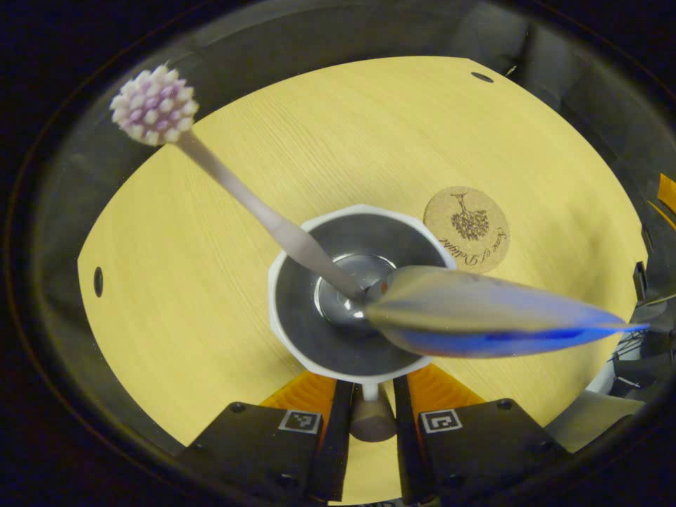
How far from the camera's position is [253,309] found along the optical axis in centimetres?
17.3

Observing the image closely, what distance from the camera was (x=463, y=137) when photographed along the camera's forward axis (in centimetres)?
18.8

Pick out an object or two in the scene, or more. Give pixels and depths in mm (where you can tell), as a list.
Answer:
- round cork coaster (467, 229)
- white cup (283, 309)
- toothpaste tube (485, 320)
- toothbrush (246, 201)
- wooden desktop (196, 211): 191 mm

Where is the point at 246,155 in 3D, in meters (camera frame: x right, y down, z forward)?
(-0.094, -0.109, 0.190)

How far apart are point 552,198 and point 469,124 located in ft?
0.49

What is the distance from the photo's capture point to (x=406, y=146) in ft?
0.61

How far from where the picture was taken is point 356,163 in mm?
185

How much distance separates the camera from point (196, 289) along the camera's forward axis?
7.05 inches

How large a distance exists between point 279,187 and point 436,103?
0.22 metres

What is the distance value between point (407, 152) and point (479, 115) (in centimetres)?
15.2

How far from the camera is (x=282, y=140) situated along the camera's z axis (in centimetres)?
19.1

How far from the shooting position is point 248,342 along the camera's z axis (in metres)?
0.17

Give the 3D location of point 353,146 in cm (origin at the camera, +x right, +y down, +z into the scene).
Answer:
(1.2, -11.5, 18.8)

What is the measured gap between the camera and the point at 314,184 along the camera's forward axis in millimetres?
183

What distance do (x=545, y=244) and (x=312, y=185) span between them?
25.5 cm
